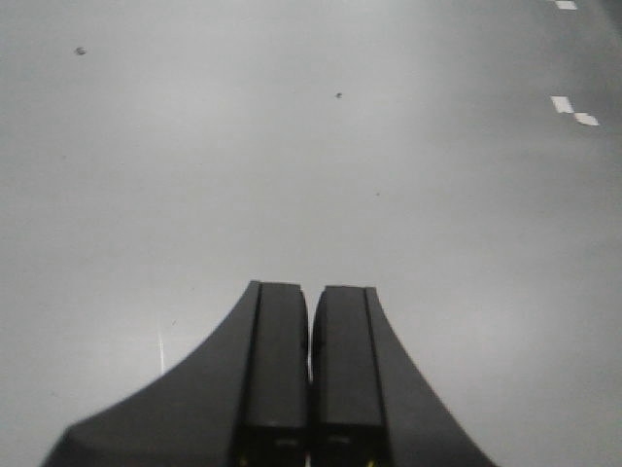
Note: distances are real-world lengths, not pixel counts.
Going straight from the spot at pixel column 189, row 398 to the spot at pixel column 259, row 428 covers 0.01 metres.
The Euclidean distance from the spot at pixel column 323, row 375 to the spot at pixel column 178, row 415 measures 0.03 metres.
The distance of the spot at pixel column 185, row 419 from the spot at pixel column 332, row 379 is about 0.03 metres.
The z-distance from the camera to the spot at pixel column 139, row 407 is 0.07 metres.
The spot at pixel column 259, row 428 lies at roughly 0.07 metres from the camera.
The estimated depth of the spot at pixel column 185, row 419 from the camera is 0.07 metres.
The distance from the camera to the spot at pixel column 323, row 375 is 0.08 metres.
